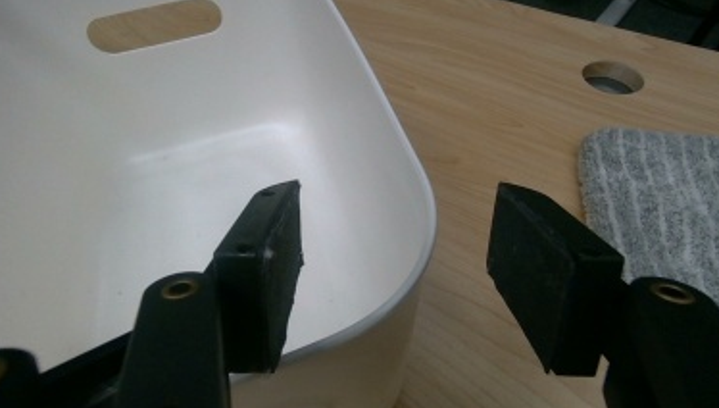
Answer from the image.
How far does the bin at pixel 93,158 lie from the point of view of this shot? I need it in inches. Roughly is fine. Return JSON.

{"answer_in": 12}

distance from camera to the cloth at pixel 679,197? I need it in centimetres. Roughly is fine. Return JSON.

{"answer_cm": 25}

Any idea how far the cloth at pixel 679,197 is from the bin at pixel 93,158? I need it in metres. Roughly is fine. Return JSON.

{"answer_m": 0.39}

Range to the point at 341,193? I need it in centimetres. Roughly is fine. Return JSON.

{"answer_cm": 28}

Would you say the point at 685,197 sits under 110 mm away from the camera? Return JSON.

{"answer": false}

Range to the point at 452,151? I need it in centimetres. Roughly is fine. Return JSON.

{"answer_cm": 32}

